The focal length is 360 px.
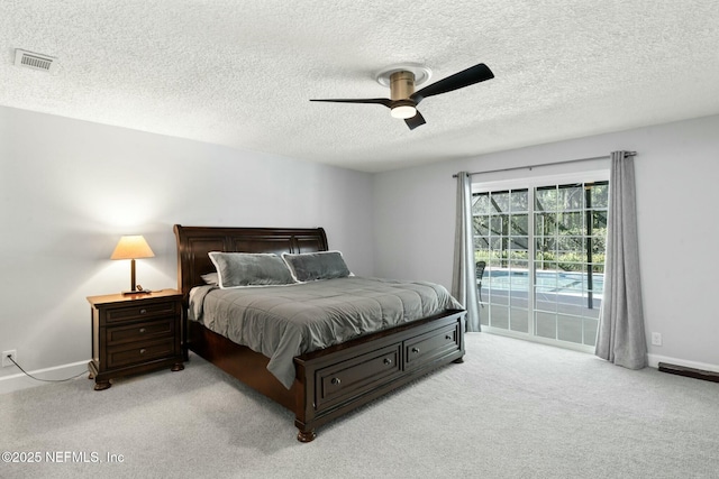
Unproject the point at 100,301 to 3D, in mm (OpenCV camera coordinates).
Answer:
(-2273, 542, 3188)

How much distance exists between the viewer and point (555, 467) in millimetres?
2059

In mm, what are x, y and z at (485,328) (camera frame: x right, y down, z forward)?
(1735, 1218, 4984)

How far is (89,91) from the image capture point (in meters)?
2.80

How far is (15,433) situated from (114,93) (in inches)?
98.2

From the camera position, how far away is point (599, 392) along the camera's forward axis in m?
3.04

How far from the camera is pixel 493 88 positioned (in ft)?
9.07

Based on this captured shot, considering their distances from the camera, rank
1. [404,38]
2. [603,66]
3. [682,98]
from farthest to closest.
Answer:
1. [682,98]
2. [603,66]
3. [404,38]

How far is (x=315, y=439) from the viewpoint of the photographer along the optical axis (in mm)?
2355

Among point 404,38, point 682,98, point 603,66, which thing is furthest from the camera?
point 682,98

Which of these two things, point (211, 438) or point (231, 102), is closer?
point (211, 438)

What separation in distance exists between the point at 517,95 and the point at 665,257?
2.29m

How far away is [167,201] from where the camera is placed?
4023mm

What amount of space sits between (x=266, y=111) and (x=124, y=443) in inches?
106

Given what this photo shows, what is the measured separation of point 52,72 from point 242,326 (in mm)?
2209

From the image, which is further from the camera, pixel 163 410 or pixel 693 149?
pixel 693 149

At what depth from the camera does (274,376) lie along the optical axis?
2551mm

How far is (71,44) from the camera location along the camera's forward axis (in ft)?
6.92

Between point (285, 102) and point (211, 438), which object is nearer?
point (211, 438)

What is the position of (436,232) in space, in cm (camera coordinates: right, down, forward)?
(114, -10, 538)

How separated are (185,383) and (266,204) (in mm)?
2406

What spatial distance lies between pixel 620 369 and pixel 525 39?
10.6 feet

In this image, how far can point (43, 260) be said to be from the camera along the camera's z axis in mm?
3264
